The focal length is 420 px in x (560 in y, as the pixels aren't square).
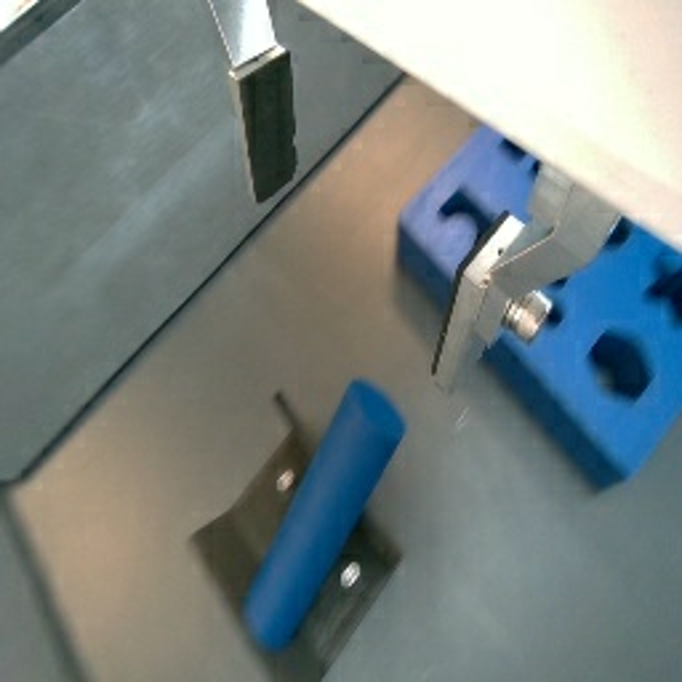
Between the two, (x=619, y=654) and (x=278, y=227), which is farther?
(x=278, y=227)

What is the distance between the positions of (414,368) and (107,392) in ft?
0.96

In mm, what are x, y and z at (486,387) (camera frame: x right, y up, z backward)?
(133, -31, -361)

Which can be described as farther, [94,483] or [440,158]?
[440,158]

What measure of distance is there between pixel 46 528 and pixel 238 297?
0.754ft

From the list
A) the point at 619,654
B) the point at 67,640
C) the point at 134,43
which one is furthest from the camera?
the point at 134,43

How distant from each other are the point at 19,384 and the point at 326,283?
11.27 inches

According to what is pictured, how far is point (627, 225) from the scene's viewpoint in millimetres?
341

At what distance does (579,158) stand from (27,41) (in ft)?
1.44

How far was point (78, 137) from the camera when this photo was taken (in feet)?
1.19

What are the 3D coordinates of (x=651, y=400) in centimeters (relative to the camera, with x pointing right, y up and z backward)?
(22.8, -3.2, -29.4)

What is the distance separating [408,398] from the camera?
36.6 cm

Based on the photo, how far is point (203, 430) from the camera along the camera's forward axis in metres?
0.38

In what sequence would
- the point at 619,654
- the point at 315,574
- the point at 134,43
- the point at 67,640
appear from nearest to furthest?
the point at 315,574 → the point at 619,654 → the point at 67,640 → the point at 134,43

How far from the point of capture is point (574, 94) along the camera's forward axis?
75mm

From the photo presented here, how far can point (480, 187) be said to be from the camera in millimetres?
365

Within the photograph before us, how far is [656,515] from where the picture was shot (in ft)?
1.04

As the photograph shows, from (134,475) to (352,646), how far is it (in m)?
0.22

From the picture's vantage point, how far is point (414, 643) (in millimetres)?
308

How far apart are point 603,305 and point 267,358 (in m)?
0.28

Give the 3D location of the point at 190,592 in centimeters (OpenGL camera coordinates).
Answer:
(-11.6, -15.4, -33.5)

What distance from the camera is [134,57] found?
372 mm

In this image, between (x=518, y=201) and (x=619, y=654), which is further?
(x=518, y=201)
